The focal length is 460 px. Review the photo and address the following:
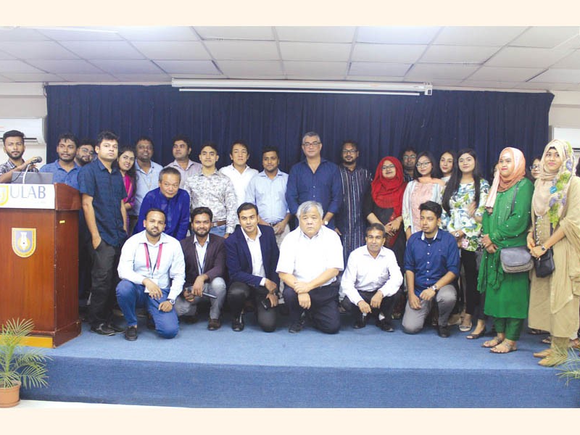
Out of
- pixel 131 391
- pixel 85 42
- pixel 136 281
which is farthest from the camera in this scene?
pixel 85 42

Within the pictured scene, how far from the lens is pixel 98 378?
2776 millimetres

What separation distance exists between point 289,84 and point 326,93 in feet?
1.36

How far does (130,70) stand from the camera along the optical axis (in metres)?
4.63

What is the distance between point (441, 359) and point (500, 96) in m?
3.34

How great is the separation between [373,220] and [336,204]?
0.38 m

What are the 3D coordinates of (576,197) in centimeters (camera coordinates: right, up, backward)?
(168, 12, -266)

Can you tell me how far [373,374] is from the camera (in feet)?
8.70

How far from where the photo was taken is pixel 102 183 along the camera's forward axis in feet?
11.2

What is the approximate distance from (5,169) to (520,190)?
4133 millimetres

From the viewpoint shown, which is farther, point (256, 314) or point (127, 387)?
point (256, 314)

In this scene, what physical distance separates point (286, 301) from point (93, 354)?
1354mm

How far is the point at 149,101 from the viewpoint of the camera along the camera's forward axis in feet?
16.6

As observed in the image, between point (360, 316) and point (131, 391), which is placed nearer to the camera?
point (131, 391)

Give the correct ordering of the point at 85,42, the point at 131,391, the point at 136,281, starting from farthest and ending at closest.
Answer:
the point at 85,42, the point at 136,281, the point at 131,391

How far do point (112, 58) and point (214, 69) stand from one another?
0.94 meters

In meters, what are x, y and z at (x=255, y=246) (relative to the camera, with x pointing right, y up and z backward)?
(-0.27, -0.23, -3.66)

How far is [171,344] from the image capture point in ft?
10.2

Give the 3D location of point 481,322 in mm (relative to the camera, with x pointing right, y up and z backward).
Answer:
(1422, -782, -3369)

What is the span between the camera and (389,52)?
393 centimetres

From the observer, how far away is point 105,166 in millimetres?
3446

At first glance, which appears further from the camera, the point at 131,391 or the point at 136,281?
the point at 136,281

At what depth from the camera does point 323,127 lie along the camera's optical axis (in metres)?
4.98
